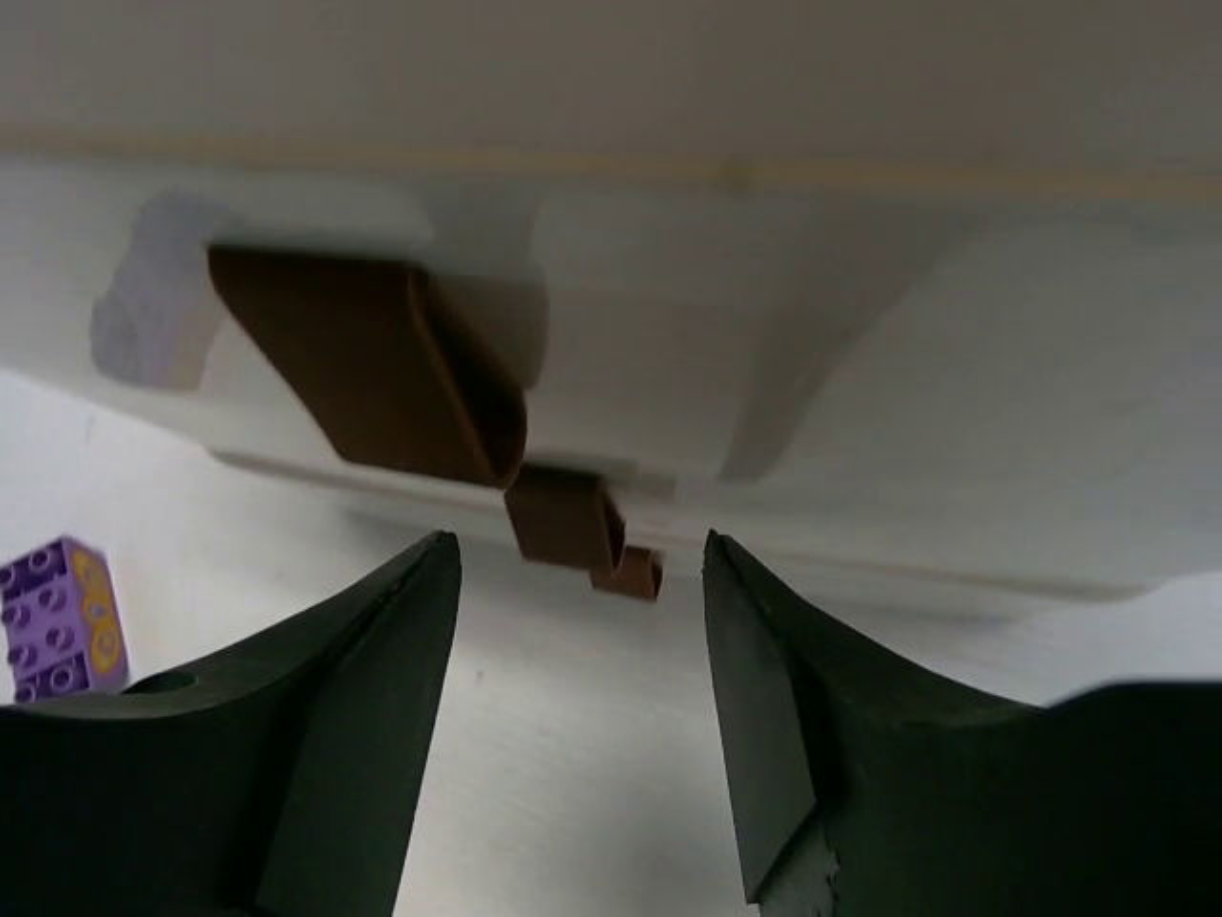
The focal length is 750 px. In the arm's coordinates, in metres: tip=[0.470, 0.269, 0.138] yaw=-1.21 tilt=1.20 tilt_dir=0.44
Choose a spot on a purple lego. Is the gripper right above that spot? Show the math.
Purple lego: at (62, 612)
Going straight down, the gripper lands at: (580, 553)
Gap right in the picture ≈ -0.225 m
Gap up in the picture ≈ 0.002 m
Picture right, in the arm's axes = (cos(yaw), sin(yaw)) = (cos(-1.21), sin(-1.21)) = (0.353, -0.936)
Picture up, in the arm's axes = (-sin(yaw), cos(yaw)) = (0.936, 0.353)
Move = gap right × picture right + gap up × picture up = -0.225 × (0.353, -0.936) + 0.002 × (0.936, 0.353) = (-0.078, 0.211) m
New position = tip + move = (0.470, 0.269) + (-0.078, 0.211) = (0.392, 0.480) m
Distance to move = √((-0.078)² + 0.211²) = 0.225 m
Lined up (within 0.02 m)? 0.225 ≥ 0.02, so no
